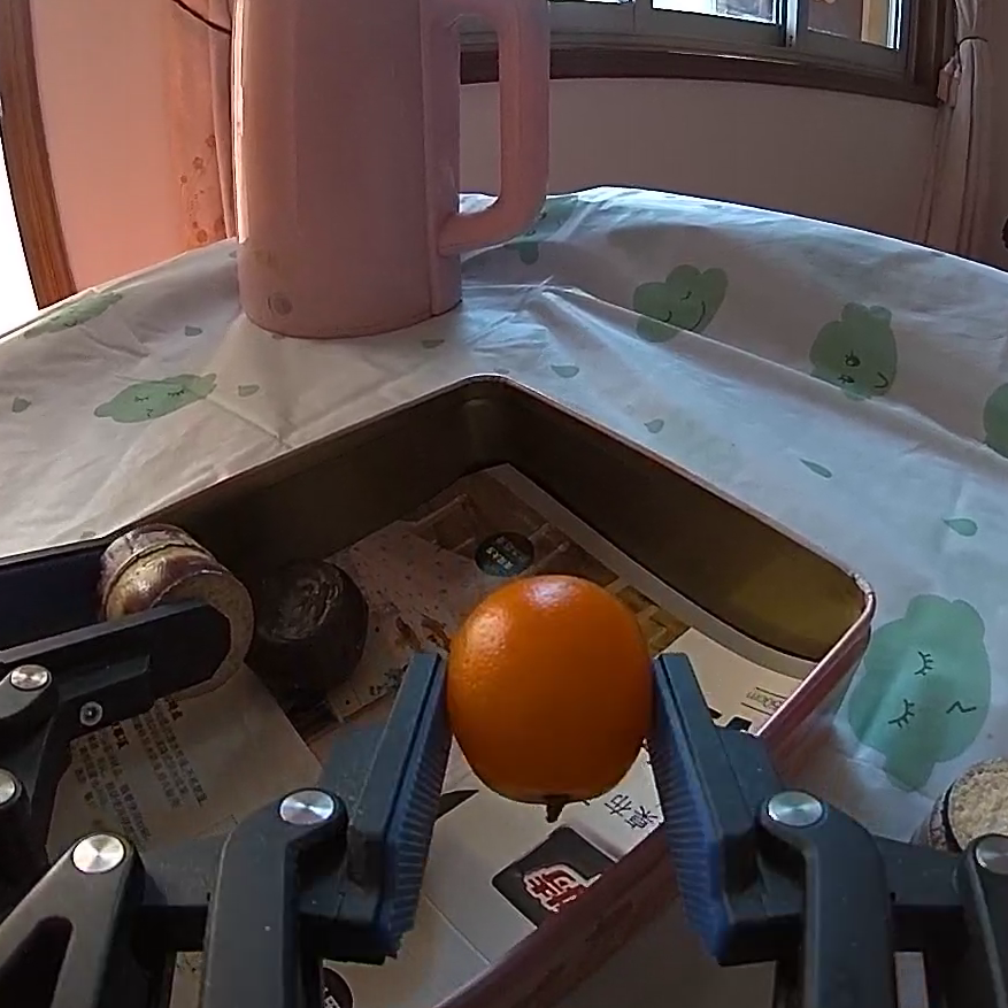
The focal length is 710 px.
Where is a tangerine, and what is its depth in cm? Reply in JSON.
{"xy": [549, 697], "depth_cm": 10.3}
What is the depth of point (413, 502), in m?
0.243
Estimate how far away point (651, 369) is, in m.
0.321
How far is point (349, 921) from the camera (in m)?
0.065
